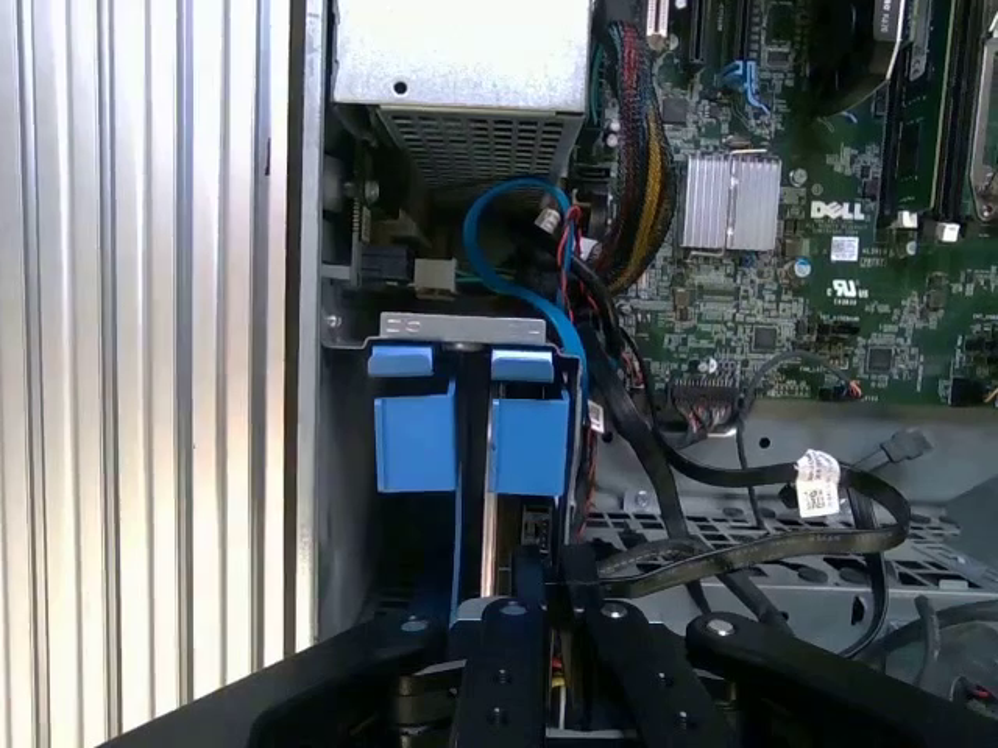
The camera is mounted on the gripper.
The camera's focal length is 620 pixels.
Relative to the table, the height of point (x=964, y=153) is 0.021 m.
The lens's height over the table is 0.315 m.
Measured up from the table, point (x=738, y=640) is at 0.218 m.
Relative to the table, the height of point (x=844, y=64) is 0.063 m.
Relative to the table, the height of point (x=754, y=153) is 0.016 m.
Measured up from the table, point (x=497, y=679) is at 0.230 m.
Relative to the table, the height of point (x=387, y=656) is 0.223 m.
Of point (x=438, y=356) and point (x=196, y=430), point (x=438, y=356) is higher.
